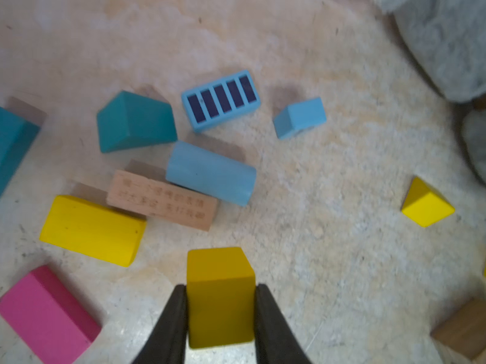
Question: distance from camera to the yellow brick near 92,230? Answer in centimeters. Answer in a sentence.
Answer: The z-distance from the camera to the yellow brick near 92,230 is 14 cm.

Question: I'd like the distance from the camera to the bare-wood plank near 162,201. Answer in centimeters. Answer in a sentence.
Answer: Measured from the camera, the bare-wood plank near 162,201 is 15 cm away.

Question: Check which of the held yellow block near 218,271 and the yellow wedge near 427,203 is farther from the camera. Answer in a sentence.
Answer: Depth comparison of the held yellow block near 218,271 and the yellow wedge near 427,203: the farther is the yellow wedge.

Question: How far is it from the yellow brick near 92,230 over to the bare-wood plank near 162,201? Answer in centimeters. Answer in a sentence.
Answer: A straight line from the yellow brick near 92,230 to the bare-wood plank near 162,201 would be 5 cm long.

